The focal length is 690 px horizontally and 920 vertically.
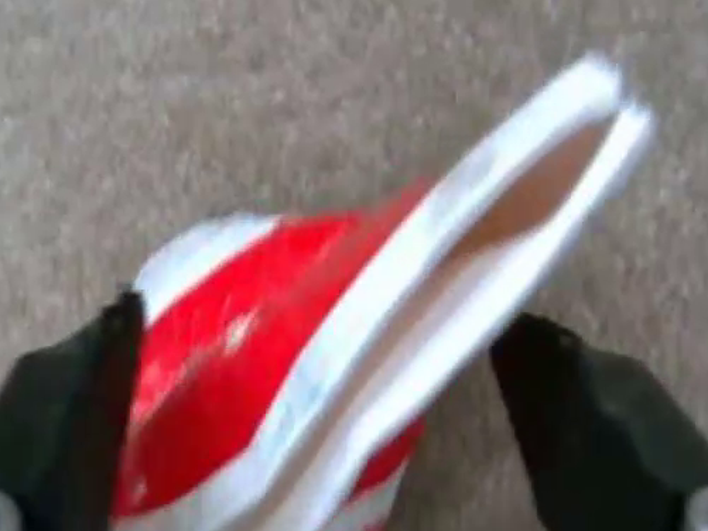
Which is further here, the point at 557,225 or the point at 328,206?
the point at 328,206

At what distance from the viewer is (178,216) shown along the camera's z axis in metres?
0.188

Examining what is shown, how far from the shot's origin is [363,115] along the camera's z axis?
0.606ft

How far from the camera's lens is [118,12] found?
20.6cm

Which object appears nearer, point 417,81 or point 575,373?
point 575,373

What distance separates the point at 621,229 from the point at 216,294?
94 millimetres

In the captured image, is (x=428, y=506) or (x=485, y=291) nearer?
(x=485, y=291)

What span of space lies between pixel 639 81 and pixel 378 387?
101 millimetres

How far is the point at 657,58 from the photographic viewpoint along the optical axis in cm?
17.5

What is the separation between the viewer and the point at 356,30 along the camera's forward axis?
190mm

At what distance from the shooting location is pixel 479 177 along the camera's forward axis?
0.109m

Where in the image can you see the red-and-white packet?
(296,404)

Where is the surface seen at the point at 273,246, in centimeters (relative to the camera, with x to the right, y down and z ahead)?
(-1.8, -0.3, 14.8)

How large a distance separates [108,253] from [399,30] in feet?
0.303

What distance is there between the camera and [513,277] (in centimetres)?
11.2

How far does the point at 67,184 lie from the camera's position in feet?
0.647

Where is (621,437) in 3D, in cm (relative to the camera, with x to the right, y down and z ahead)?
(3.5, 1.7, 9.4)

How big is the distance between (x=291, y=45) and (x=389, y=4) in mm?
27
